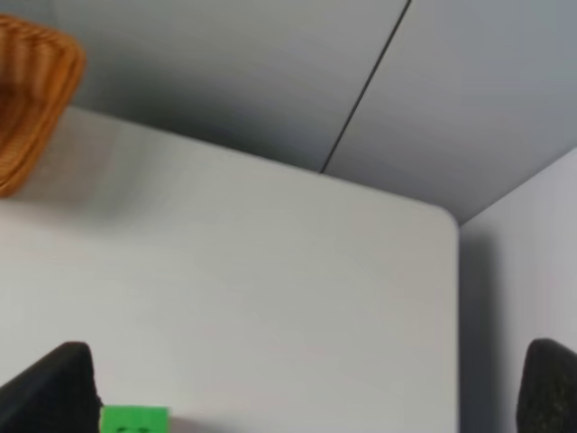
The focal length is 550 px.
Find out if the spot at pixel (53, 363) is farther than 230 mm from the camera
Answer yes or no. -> no
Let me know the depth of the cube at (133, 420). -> approximately 451 mm
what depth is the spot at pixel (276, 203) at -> approximately 649 mm
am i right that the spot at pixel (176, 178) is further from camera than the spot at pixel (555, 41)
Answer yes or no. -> yes
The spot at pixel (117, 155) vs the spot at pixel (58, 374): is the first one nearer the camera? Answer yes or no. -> no
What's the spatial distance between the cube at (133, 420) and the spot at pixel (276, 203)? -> approximately 291 mm
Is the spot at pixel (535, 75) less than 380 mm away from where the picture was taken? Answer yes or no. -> no
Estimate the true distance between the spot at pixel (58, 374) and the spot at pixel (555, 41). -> approximately 553 mm
